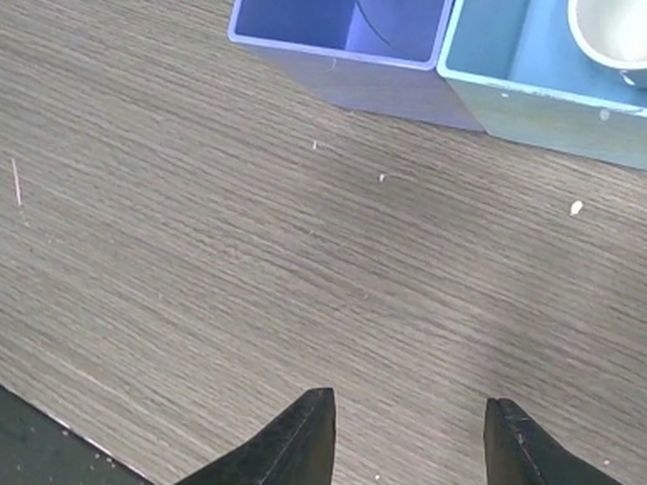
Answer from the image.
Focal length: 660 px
* **the box @ <295, 14> left or right of hand:** left
* **the small whitish cup L/R of the jaws:** right
* **approach-axis distance from the gripper tips to the small whitish cup (millimeters):** 131
* **forward gap from the fingertips along the approach axis to the box @ <295, 14> (millimeters):** 154
